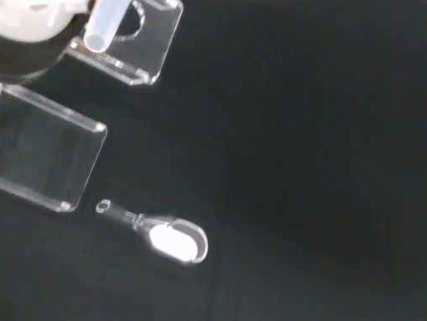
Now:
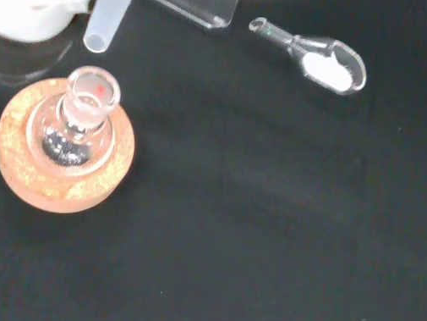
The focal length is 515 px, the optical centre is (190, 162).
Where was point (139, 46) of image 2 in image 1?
out of view
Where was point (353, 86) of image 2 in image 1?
[196, 257]
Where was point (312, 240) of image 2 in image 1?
out of view
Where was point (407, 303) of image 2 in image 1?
out of view
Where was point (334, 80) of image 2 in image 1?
[179, 252]
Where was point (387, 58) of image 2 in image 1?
[233, 223]
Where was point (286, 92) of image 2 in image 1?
[131, 269]
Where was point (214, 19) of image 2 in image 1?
[61, 204]
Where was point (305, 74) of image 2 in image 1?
[151, 248]
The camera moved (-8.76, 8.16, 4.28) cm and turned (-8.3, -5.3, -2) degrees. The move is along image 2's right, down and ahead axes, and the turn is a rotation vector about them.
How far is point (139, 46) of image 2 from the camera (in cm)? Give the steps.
In image 1: out of view, so can't triangulate
Depth by eye ≈ 37.7 cm
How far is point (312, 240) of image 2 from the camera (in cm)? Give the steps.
In image 1: out of view, so can't triangulate
Depth by eye ≈ 37.7 cm
